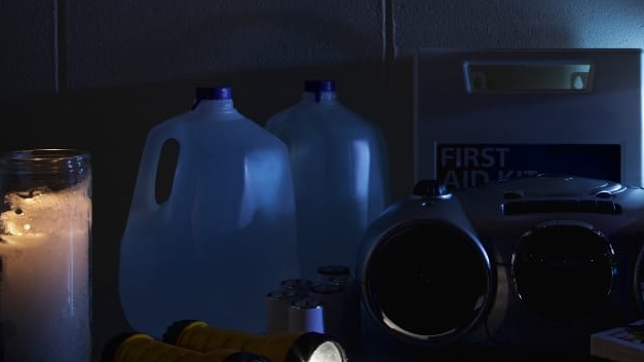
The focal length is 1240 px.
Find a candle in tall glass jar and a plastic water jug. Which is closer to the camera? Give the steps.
Candle in tall glass jar: pixel (43, 288), depth: about 105.6 cm
Plastic water jug: pixel (207, 220), depth: about 128.9 cm
Depths: 105.6 < 128.9
Answer: candle in tall glass jar
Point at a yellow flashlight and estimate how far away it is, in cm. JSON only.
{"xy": [285, 351], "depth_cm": 107.3}
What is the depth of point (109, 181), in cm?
152.4
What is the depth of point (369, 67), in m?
1.533
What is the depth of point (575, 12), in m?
1.544
